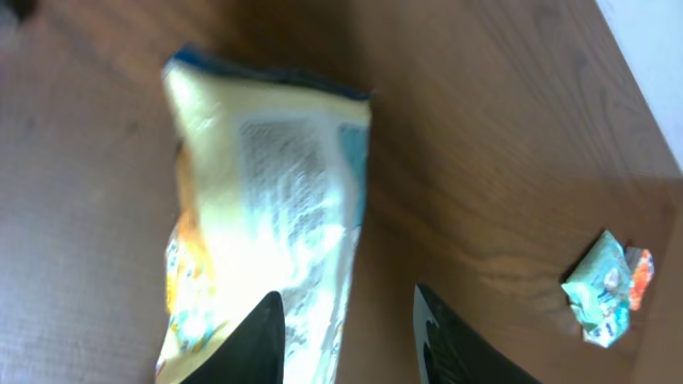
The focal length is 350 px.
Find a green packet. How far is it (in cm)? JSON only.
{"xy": [599, 282], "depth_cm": 41.2}
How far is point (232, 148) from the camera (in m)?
0.137
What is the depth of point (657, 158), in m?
0.558
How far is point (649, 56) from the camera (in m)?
0.444
